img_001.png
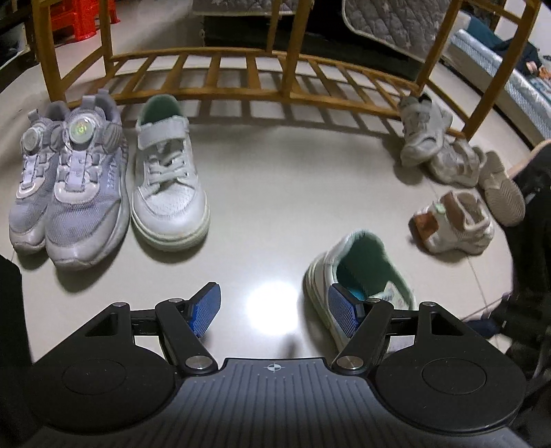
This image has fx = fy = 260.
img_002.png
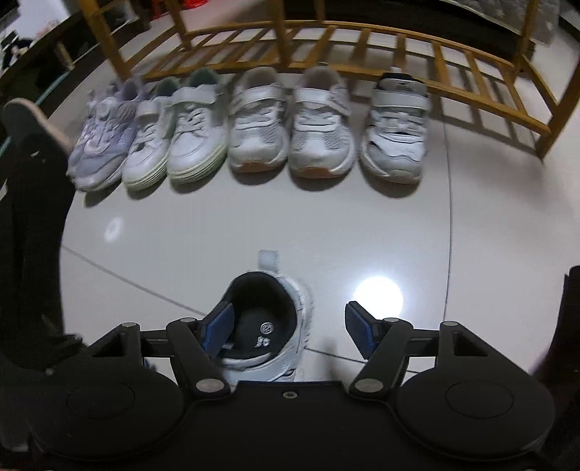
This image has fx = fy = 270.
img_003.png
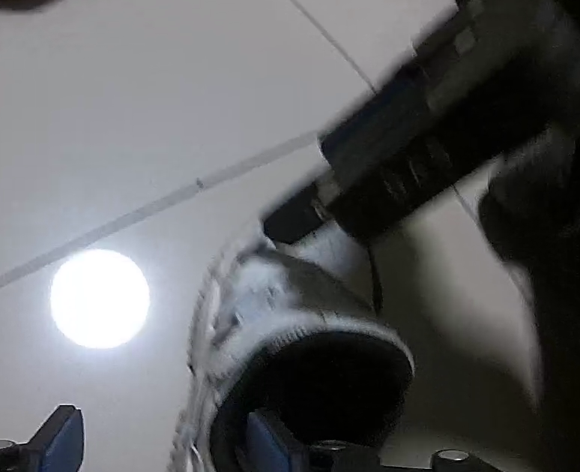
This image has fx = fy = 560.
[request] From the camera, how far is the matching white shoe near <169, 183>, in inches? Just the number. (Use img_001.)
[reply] 9.1
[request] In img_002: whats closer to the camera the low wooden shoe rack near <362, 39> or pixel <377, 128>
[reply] pixel <377, 128>
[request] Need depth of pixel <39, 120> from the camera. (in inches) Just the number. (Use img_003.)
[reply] 10.3
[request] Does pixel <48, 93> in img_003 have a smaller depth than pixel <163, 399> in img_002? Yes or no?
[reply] No.
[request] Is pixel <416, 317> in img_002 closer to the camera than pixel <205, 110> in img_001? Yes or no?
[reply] Yes.
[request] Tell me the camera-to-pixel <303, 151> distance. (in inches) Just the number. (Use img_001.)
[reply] 13.7
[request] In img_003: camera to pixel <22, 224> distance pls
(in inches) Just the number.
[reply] 9.3
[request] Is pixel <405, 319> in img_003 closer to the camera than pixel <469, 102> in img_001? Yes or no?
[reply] Yes.
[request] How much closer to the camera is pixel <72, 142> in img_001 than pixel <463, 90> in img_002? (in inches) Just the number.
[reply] 3.2
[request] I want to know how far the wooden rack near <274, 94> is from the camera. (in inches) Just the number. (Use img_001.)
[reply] 13.3
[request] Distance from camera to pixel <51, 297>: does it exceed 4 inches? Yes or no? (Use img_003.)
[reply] Yes.
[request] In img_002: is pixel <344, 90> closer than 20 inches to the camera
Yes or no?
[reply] Yes.
